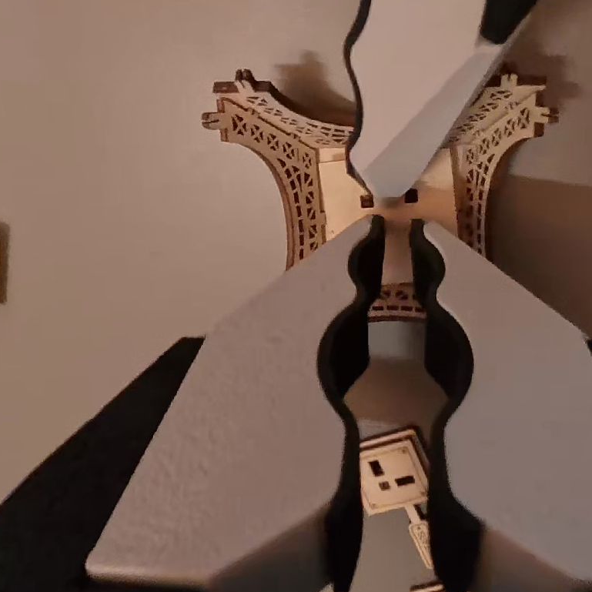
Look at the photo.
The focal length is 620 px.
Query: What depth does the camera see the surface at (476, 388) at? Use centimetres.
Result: Approximately 8.5 centimetres
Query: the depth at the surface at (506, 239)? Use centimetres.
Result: Approximately 15.7 centimetres
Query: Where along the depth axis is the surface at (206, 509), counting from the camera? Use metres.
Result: Approximately 0.074 metres
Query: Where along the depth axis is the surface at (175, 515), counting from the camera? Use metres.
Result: Approximately 0.074 metres
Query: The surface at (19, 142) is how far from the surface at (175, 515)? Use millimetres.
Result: Approximately 138 millimetres
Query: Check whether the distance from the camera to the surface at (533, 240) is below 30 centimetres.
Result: Yes
